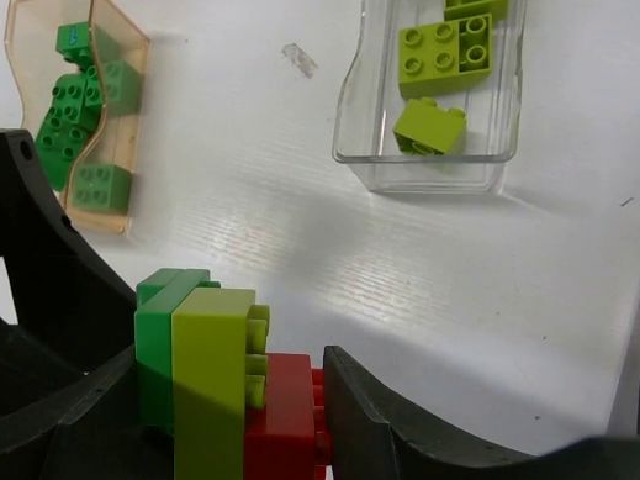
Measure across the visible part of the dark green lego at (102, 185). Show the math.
Actual size: about 3.3 cm
Endpoints: (99, 211), (105, 164)
Size in pixels = sqrt((105 - 99)^2 + (211 - 164)^2) = 47 px
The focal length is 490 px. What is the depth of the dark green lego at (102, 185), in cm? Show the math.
Depth = focal length * actual size / size in pixels = 490 * 3.3 / 47 = 34.4 cm
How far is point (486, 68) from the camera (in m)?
0.253
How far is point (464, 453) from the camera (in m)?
0.068
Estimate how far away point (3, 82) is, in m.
0.431
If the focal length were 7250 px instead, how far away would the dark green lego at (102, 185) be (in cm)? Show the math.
Depth = focal length * actual size / size in pixels = 7250 * 3.3 / 47 = 509.0 cm
